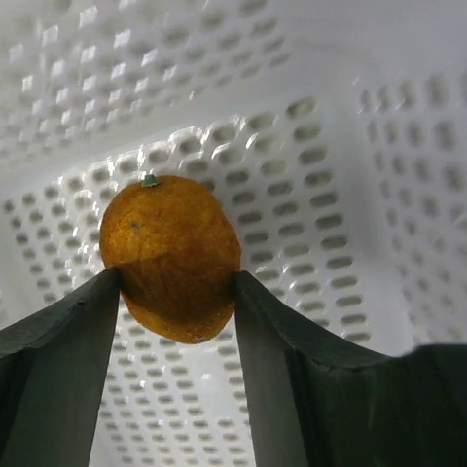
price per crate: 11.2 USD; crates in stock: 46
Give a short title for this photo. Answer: Gripper picking up a citrus fruit
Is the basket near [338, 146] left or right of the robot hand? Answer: right
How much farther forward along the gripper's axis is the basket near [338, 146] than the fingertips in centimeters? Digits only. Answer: 3.8
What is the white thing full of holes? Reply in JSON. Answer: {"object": "plastic basket"}
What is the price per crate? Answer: The price per crate is 11.2 USD.
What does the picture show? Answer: A dark two-fingered gripper holds an orange citrus fruit over the bottom of a white perforated plastic basket.
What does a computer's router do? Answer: Forwards data between networks
